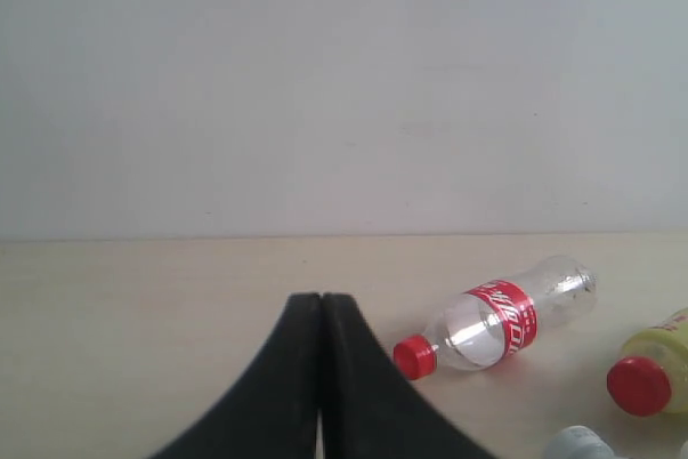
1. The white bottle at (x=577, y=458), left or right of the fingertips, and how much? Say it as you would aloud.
Right: fourteen centimetres
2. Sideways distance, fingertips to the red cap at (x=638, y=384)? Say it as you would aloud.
Right: twenty-three centimetres
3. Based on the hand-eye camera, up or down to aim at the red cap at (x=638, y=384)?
Down
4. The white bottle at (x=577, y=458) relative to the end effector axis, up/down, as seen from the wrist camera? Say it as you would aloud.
Down: nineteen centimetres
